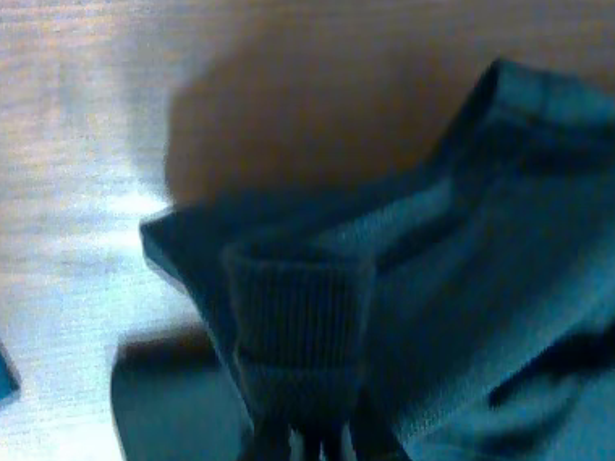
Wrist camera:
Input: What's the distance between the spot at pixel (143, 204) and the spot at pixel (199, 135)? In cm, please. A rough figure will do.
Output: roughly 4cm
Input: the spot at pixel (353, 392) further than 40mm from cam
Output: yes
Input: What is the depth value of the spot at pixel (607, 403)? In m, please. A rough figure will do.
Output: roughly 0.25m
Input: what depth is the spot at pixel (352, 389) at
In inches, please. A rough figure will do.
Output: roughly 3in
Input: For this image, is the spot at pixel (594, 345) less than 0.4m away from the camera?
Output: yes
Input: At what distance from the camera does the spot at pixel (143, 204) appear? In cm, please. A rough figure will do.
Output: roughly 21cm
